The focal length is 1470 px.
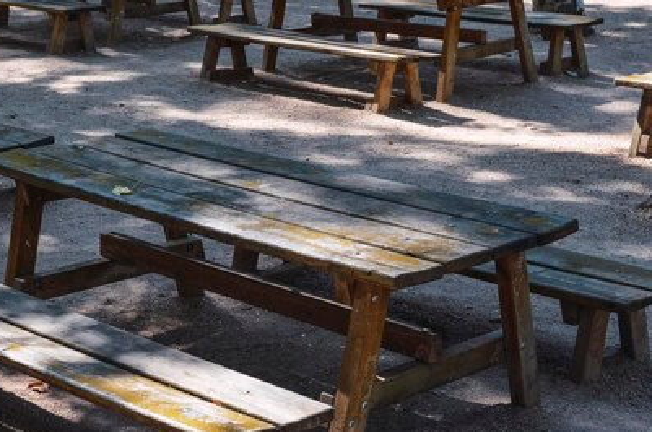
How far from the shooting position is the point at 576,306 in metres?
4.91

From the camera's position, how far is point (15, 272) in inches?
209

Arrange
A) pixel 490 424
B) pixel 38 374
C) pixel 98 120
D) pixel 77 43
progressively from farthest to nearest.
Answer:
pixel 77 43
pixel 98 120
pixel 490 424
pixel 38 374

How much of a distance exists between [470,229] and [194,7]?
8080mm

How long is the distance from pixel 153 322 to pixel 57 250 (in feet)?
3.20

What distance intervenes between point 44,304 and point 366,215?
1.01 metres

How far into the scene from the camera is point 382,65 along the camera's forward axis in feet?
29.9

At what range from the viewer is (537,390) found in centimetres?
468

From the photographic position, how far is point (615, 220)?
687 cm

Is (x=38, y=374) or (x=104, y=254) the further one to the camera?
(x=104, y=254)

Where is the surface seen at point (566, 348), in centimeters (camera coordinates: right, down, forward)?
(85, 47, 522)

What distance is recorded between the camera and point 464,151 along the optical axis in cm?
820

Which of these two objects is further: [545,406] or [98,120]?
[98,120]

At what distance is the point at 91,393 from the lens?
367 cm

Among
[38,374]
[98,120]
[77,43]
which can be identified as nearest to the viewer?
[38,374]

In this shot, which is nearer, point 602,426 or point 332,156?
point 602,426

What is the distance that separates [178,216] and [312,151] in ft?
12.4

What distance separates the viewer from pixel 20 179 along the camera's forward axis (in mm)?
5002

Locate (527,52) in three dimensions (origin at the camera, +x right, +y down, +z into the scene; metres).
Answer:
(1.38, -1.12, 10.08)

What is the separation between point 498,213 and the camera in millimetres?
4446

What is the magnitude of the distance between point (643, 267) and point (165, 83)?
16.6ft

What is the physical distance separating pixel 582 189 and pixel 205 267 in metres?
3.09

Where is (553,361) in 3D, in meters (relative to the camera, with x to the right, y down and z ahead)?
(0.78, 0.50, 5.10)
